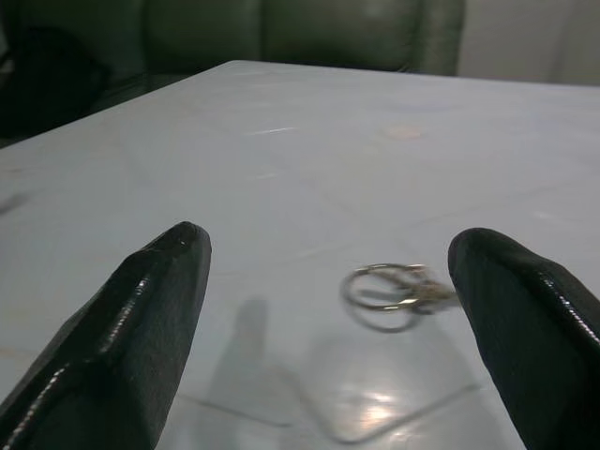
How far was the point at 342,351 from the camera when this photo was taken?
6.45 inches

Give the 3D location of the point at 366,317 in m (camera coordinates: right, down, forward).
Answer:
(0.032, 0.046, 0.181)

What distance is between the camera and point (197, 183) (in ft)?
1.014

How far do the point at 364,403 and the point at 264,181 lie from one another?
205 millimetres

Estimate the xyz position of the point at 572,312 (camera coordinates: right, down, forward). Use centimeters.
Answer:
(4.5, 1.5, 6.3)

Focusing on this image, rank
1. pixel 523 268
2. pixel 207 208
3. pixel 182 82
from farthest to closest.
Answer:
pixel 182 82 > pixel 207 208 > pixel 523 268

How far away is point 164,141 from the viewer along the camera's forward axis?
399mm

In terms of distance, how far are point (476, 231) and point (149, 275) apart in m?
0.077

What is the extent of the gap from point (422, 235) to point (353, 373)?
11.6cm

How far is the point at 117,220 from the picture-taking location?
10.09 inches

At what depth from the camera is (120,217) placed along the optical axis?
26.1 centimetres

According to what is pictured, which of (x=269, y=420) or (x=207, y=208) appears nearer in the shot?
(x=269, y=420)

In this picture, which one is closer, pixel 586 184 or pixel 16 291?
pixel 16 291

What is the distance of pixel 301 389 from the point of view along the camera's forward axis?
0.487 feet

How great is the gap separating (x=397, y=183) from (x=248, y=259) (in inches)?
5.97

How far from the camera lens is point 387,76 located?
2.505 feet

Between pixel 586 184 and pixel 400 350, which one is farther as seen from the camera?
pixel 586 184

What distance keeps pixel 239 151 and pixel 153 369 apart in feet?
1.066

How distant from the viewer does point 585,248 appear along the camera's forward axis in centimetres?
22.9

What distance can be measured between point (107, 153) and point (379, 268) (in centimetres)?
29.2

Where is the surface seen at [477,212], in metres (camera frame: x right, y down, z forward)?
(0.127, -0.005, 0.269)

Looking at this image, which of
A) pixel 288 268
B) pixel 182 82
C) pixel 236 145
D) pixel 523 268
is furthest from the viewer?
pixel 182 82

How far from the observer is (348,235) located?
0.796 ft
